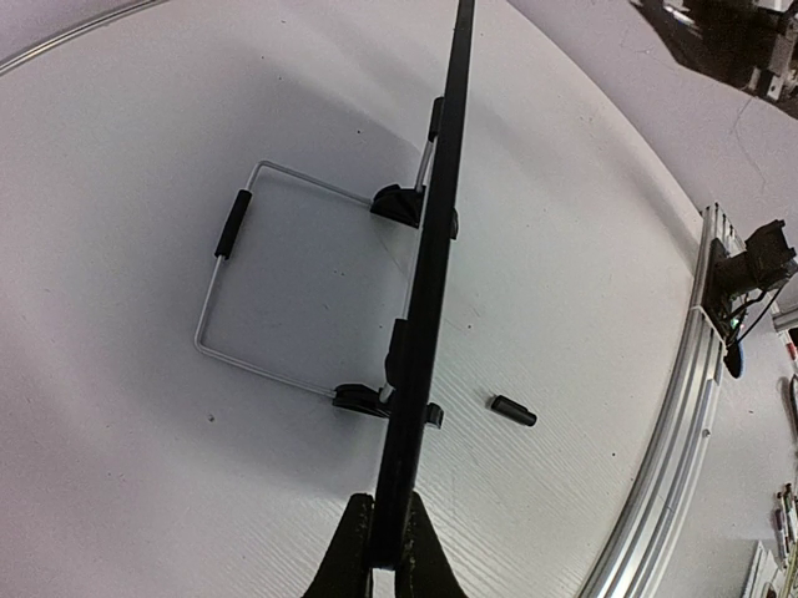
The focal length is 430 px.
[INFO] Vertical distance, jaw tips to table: 17.8 cm
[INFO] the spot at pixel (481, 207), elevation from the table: 0.0 cm
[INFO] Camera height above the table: 27.7 cm
